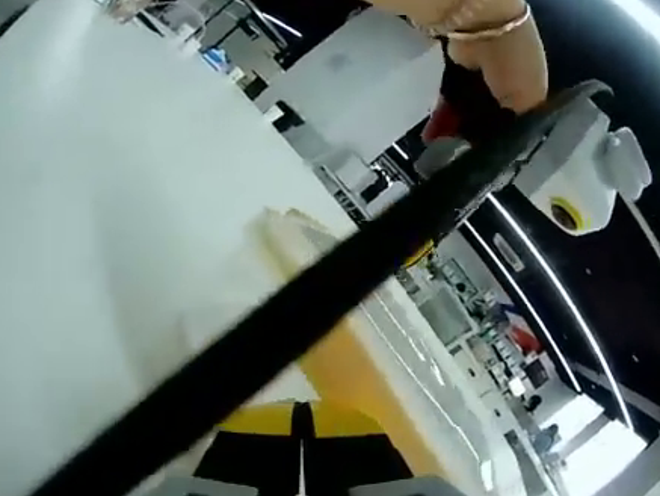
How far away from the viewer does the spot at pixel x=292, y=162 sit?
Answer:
About 1.00 meters.
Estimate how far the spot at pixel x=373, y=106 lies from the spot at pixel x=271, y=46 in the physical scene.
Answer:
About 2.41 meters.
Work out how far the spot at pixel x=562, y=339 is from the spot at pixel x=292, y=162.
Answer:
About 5.06 meters.
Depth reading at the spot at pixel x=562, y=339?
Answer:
About 3.89 meters.
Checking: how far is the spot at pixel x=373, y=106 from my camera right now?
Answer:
About 2.95 meters.
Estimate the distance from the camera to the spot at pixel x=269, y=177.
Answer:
About 0.54 meters.
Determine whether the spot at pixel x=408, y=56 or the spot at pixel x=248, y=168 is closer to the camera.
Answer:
The spot at pixel x=248, y=168.
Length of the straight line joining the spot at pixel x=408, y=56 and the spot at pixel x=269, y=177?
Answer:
About 2.98 meters.
